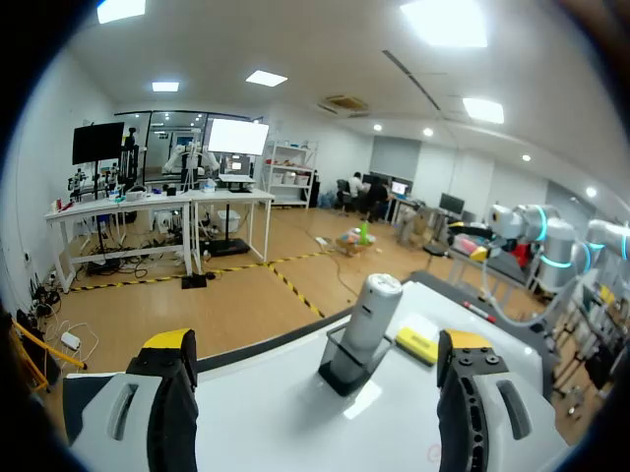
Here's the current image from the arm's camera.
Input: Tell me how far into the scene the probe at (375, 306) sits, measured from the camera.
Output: Roughly 21.8 centimetres
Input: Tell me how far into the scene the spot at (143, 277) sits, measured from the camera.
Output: Roughly 141.7 centimetres
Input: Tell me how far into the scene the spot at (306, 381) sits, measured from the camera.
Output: Roughly 28.3 centimetres
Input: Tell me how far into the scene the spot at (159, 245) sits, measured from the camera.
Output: Roughly 202.5 centimetres
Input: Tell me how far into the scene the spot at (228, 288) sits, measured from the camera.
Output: Roughly 168.0 centimetres
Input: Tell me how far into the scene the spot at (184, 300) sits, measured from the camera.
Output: Roughly 137.1 centimetres
